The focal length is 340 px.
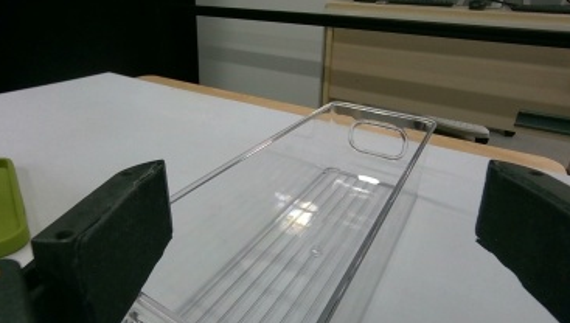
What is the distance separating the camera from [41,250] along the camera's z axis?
0.058 metres

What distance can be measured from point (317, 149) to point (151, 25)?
1534 millimetres

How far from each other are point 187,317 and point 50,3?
1574mm

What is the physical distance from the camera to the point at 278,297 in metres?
0.207

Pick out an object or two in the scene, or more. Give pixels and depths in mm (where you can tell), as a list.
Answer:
- wooden desk (462, 65): 1273 mm
- clear tray (314, 222)

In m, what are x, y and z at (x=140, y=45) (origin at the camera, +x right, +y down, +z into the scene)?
(-0.705, -0.566, 1.642)

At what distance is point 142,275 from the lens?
0.080m

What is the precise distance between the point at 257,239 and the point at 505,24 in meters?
1.284

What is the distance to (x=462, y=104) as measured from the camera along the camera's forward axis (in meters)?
1.334

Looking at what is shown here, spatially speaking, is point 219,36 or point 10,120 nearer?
point 10,120

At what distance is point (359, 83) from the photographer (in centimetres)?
152.8

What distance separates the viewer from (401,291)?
8.35 inches

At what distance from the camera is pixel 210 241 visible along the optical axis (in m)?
0.214

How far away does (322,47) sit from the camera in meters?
1.520

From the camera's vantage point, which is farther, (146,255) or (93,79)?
(93,79)

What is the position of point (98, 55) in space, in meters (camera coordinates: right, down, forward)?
(-0.837, -0.479, 1.513)

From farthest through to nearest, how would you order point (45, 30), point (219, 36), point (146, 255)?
1. point (219, 36)
2. point (45, 30)
3. point (146, 255)

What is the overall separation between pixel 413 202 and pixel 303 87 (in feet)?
4.661
